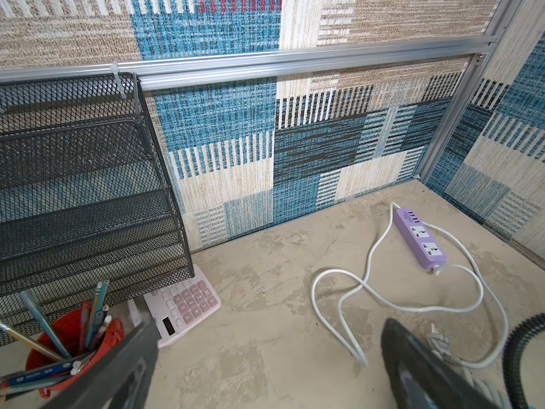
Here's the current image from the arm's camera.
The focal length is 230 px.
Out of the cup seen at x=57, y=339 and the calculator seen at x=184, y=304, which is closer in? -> The cup.
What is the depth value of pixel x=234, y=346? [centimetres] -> Approximately 41.6 centimetres.
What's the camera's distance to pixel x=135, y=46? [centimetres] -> Approximately 27.8 centimetres.
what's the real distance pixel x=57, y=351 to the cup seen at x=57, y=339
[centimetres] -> Approximately 3.1 centimetres.
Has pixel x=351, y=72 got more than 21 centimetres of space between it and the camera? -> Yes.
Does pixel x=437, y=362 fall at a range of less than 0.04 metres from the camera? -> No.
